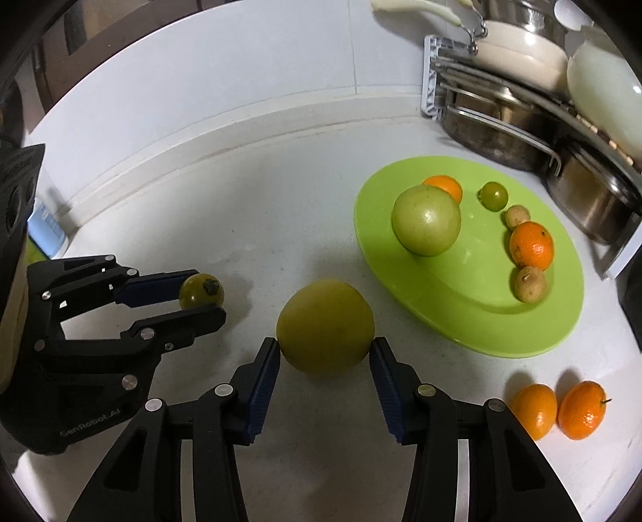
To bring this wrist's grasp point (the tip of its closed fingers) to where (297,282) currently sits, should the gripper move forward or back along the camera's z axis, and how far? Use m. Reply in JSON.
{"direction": "forward", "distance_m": 0.047}

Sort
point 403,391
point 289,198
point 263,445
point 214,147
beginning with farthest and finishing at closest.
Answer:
point 214,147, point 289,198, point 263,445, point 403,391

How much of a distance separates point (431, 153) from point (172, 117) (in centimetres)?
38.8

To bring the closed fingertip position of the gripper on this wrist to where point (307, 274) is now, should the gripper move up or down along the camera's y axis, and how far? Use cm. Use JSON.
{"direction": "up", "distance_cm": 3.8}

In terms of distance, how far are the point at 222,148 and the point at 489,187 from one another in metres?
0.370

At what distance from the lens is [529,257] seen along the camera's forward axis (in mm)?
139

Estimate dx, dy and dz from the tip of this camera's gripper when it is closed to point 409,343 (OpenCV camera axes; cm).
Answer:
(5.1, 0.5, 1.3)

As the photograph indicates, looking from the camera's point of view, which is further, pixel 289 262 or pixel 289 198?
pixel 289 198

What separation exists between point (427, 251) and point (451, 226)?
24 mm

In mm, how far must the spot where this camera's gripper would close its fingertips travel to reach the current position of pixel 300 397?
36

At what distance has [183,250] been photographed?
211 millimetres

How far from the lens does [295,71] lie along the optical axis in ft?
0.913

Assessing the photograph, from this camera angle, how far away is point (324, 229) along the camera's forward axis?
0.206 metres

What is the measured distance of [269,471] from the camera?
0.104 m

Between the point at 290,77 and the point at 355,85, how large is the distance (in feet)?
0.356

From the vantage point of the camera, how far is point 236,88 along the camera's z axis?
0.899ft

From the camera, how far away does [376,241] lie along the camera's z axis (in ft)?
0.555

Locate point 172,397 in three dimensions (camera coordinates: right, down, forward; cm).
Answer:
(-10.3, 8.3, 13.1)

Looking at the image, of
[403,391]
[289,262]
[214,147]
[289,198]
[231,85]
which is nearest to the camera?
[403,391]

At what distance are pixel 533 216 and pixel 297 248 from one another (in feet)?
0.788

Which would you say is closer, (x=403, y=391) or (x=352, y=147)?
(x=403, y=391)

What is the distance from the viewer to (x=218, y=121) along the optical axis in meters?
0.303

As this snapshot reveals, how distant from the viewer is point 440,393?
0.237 feet

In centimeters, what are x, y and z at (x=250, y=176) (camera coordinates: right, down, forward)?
(-9.1, -12.2, 27.6)

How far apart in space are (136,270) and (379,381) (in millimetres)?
149

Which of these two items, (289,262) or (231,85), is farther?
(231,85)

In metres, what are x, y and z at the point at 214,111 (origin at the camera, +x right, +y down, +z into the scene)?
(-0.169, -0.254, 0.291)
